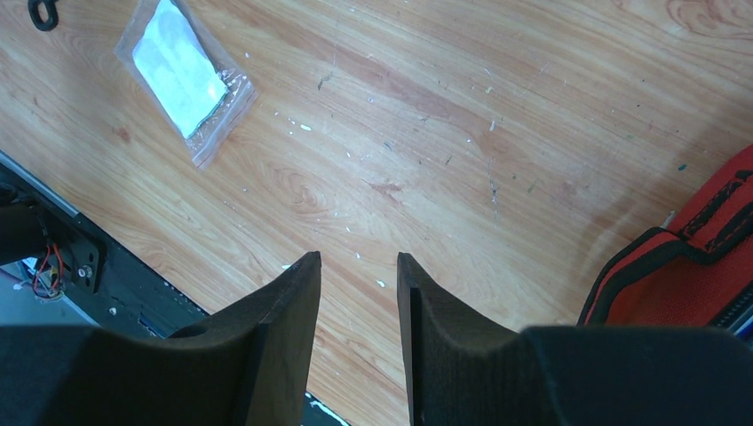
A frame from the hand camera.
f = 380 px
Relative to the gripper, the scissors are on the left.
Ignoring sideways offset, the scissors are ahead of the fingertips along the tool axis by 28 cm.
